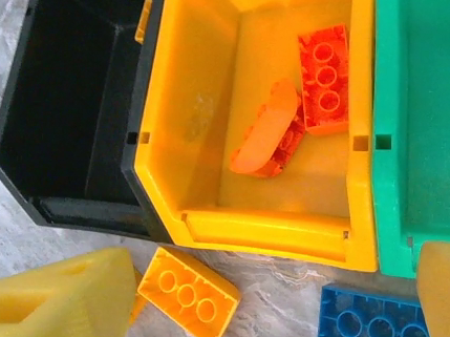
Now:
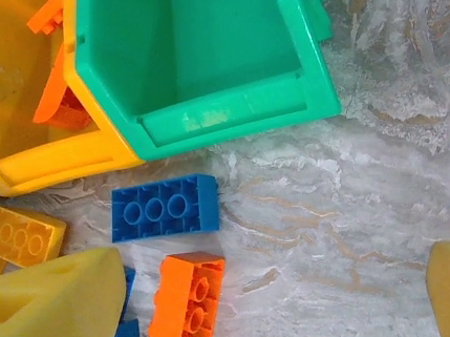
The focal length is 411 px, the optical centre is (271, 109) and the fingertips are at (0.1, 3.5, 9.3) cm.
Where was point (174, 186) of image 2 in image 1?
[408, 311]
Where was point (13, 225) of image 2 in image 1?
[178, 275]
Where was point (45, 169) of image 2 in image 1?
[243, 237]
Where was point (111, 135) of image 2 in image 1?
[362, 242]
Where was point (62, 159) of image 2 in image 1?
[275, 237]
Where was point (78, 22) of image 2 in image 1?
[376, 115]
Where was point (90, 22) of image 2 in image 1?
[397, 122]
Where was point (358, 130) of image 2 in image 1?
out of view
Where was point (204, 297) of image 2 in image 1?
out of view
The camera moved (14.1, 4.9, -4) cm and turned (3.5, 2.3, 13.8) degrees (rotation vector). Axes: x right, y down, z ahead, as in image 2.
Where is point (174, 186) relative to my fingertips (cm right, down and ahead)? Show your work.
In image 1: (408, 311)
Lens distortion: small
Without the rotation = (408, 311) rotated by (-3.5, -2.3, -13.8) degrees = (441, 302)
Disparity in x = 441 - 174 = 267 px
Pixels from centre = 441 - 271 = 170 px
Depth = (focal length * move right - pixels from centre * move ahead) / disparity = (411 * 14.1 - 170 * (-4)) / 267 = (5795.1 - (-680)) / 267 = 6475.1 / 267 = 24.3 cm
Right of the camera = (x - centre x) * depth / focal length = (174 - 271) * 24.3 / 411 = -5.7 cm
Down from the camera = (y - centre y) * depth / focal length = (186 - 109) * 24.3 / 411 = 4.6 cm
Offset = (right, down, depth) - fingertips = (-5.7, 4.6, 24.3) - (0.1, 3.5, 9.3) = (-5.8, 1.1, 15.0) cm
Would closing now pinch that exact spot? no
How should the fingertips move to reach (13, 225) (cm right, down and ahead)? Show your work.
In image 1: (178, 275)
Lens distortion: small
Without the rotation = (178, 275) rotated by (-3.5, -2.3, -13.8) degrees = (205, 327)
Disparity in x = 205 - 13 = 192 px
Pixels from centre = 205 - 271 = -66 px
Depth = (focal length * move right - pixels from centre * move ahead) / disparity = (411 * 14.1 - (-66) * (-4)) / 192 = (5795.1 - 264) / 192 = 5531.1 / 192 = 28.8 cm
Right of the camera ≈ -18.3 cm
Down from the camera ≈ 8.2 cm
Offset = (right, down, depth) - fingertips = (-18.3, 8.2, 28.8) - (0.1, 3.5, 9.3) = (-18.4, 4.7, 19.5) cm
Would closing now pinch that exact spot? no
